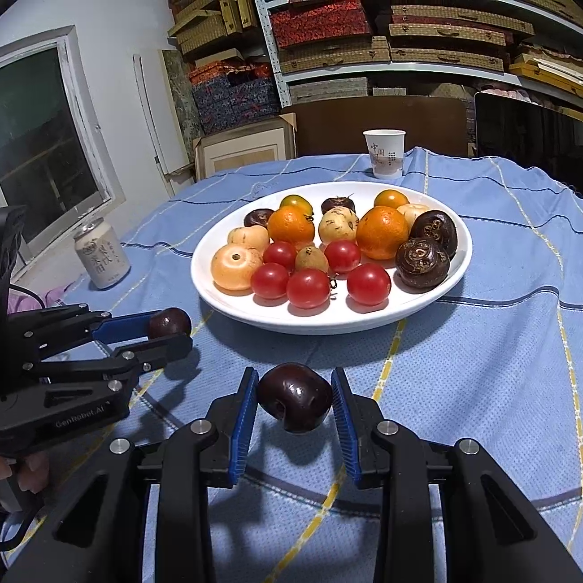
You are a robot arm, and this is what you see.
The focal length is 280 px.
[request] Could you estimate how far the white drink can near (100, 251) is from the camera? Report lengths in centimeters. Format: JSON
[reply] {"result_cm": 29.9}
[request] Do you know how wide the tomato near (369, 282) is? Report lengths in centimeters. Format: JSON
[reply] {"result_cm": 2.9}
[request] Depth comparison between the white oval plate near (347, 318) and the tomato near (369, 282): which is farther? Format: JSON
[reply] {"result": "tomato"}
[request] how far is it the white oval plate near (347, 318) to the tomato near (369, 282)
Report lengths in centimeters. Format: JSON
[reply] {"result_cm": 4.4}
